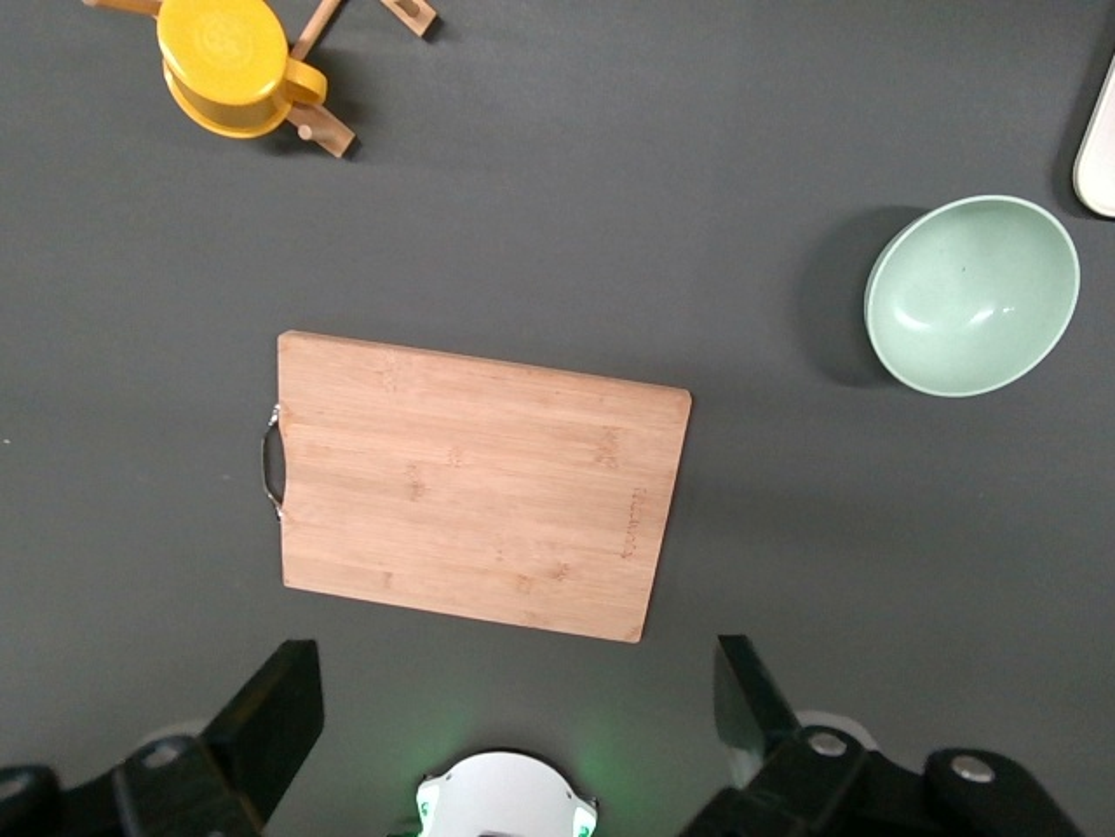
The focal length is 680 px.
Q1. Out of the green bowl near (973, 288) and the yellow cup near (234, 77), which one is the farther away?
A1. The green bowl.

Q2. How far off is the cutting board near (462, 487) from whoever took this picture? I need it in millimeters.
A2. 565 millimeters.

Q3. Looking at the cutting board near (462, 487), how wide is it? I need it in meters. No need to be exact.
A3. 0.32 meters.

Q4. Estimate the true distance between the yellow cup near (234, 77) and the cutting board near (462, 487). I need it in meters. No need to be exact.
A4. 0.33 meters.

